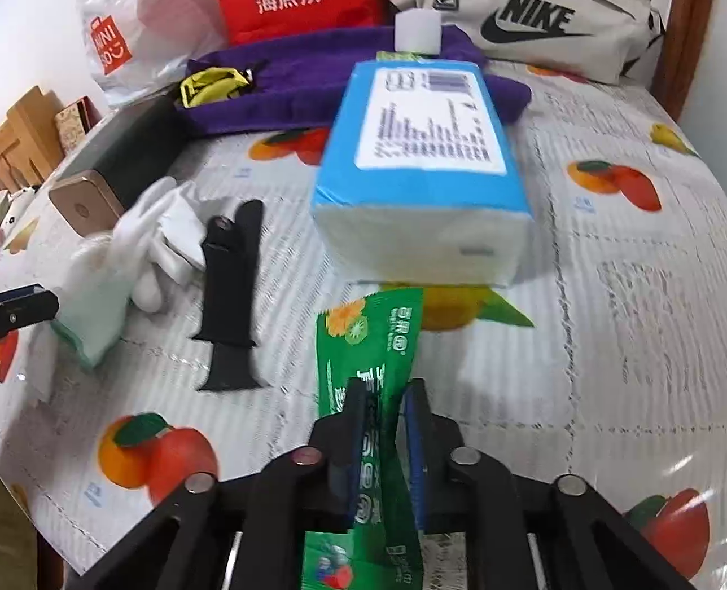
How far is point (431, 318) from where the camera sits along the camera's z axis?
160mm

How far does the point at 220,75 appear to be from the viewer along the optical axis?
1.078ft

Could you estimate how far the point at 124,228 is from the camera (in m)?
0.203

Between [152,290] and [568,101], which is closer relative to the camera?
[152,290]

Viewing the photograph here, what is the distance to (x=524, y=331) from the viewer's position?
0.491 feet

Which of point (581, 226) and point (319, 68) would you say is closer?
point (581, 226)

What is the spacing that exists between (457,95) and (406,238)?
3.87 inches

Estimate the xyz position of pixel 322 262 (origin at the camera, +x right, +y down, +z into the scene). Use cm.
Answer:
(-2.3, -1.8, 18.7)

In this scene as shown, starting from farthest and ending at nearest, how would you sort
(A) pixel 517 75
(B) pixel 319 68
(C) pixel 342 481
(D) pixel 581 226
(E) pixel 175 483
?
1. (B) pixel 319 68
2. (A) pixel 517 75
3. (D) pixel 581 226
4. (E) pixel 175 483
5. (C) pixel 342 481

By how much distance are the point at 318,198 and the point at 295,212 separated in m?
0.083

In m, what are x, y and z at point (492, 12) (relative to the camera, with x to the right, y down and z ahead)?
(0.144, -0.336, 0.286)

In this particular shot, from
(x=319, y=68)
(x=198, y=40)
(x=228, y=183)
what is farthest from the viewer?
(x=198, y=40)

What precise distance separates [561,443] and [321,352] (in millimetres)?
110

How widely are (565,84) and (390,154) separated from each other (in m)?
0.334

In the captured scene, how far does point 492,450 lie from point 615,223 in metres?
0.167

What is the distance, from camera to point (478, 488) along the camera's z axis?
6.4 centimetres

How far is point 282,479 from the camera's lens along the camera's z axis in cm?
6.8

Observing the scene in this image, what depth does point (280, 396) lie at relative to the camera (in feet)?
0.483

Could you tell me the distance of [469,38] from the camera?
301 mm

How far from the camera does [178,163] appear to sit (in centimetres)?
27.2

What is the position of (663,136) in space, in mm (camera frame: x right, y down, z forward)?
(323, -178, 242)

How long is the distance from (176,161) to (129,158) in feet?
0.212

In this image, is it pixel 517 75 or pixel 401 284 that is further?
pixel 517 75
